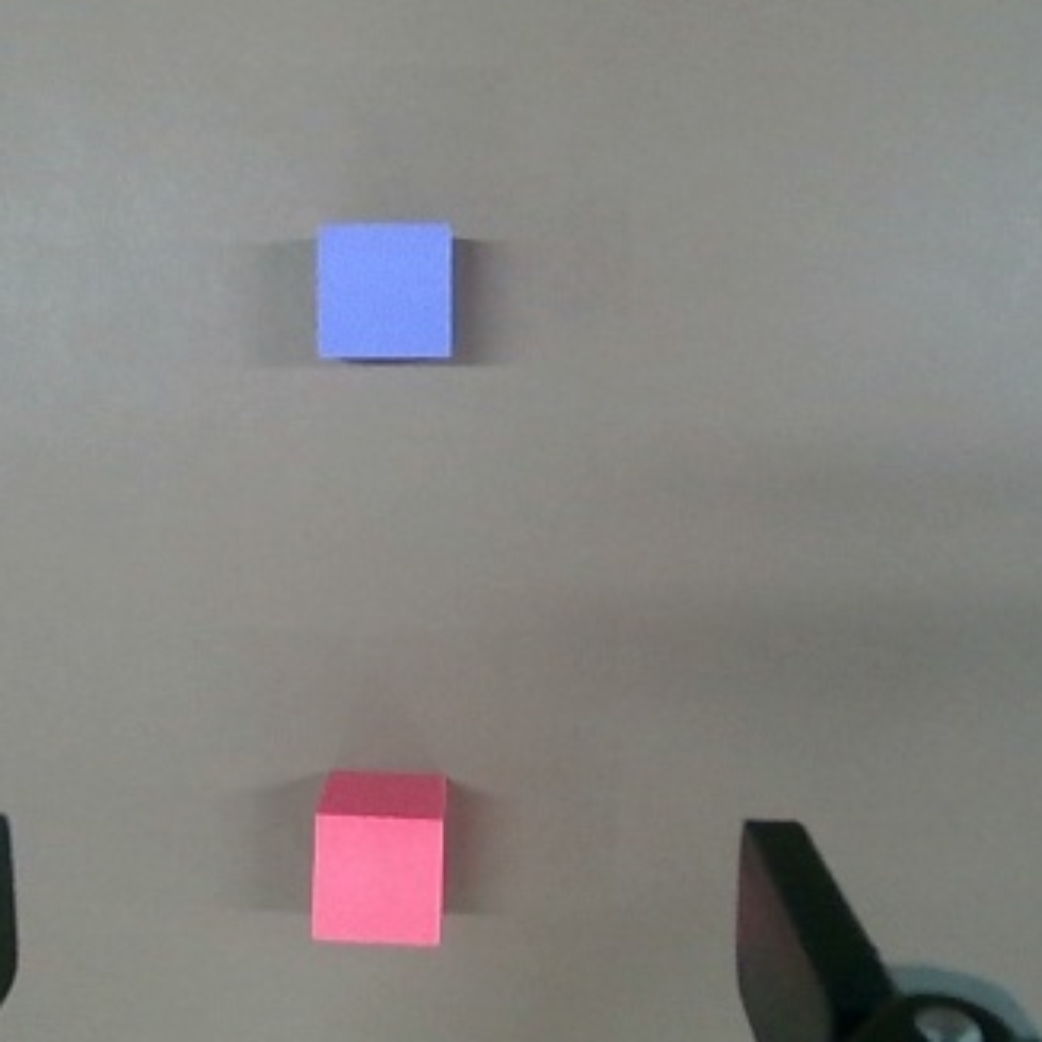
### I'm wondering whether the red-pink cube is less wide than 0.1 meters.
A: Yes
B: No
A

